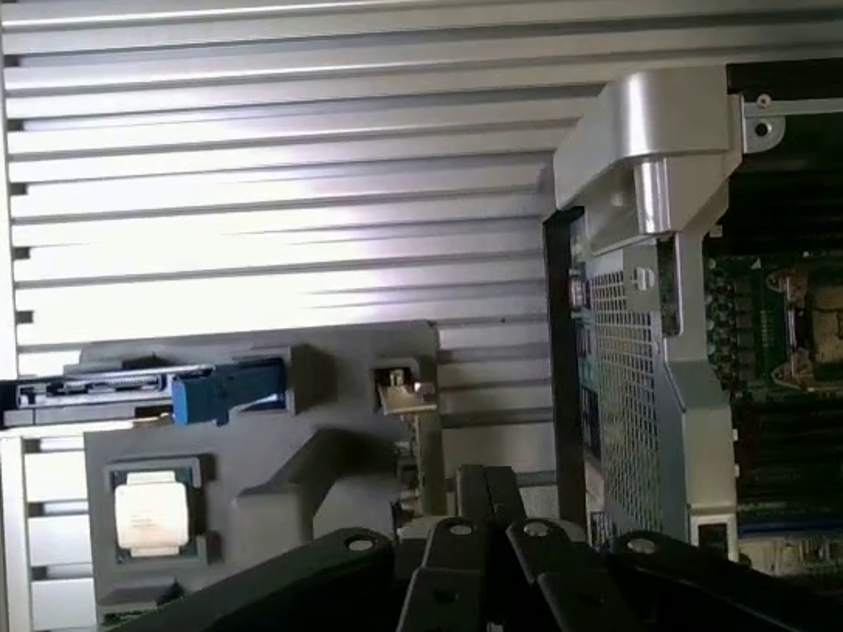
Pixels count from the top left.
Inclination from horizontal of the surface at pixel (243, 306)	0°
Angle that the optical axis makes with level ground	88°
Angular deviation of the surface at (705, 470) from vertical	89°
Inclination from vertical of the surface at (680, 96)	87°
